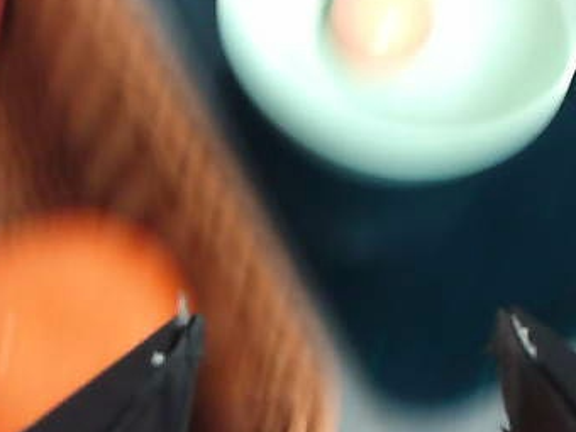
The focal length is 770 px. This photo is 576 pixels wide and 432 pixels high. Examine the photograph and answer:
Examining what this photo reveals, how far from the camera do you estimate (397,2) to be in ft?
1.018

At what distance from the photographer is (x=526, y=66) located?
297 millimetres

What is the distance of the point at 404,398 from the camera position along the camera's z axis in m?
0.287

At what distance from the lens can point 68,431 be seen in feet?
0.310

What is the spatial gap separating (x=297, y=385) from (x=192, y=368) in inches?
4.02

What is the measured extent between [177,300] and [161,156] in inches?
1.80

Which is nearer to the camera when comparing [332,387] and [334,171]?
[332,387]

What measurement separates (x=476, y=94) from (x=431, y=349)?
105 mm

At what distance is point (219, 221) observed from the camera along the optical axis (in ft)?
0.773

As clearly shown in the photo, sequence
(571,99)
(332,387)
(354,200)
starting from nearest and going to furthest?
(332,387) < (354,200) < (571,99)

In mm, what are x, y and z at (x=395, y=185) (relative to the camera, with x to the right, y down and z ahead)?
(44, -12, 316)

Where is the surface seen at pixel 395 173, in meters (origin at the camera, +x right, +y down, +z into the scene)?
(0.045, -0.017, 0.318)

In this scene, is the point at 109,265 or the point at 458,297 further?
the point at 458,297

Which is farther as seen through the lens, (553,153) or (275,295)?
(553,153)

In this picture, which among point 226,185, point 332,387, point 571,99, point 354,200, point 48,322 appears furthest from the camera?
point 571,99

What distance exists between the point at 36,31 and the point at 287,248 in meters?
0.125

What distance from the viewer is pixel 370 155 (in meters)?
0.265

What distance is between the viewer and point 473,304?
0.987 feet

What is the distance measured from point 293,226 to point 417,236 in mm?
50

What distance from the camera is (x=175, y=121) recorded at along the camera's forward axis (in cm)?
24.6

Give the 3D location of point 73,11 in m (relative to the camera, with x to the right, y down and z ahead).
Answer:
(-0.074, -0.071, 0.269)

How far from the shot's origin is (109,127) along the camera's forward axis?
0.268m

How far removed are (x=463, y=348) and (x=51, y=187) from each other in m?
0.165
